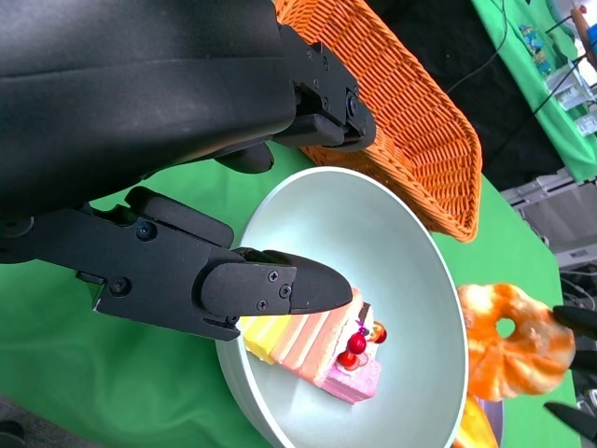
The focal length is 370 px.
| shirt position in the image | No shirt in view |
| the surface at [446, 385] distance from viewpoint | 266 mm |
| spatial distance the bowl @ [373, 234] to the surface at [293, 231] | 68 mm |
| depth of the surface at [386, 362] | 299 mm |
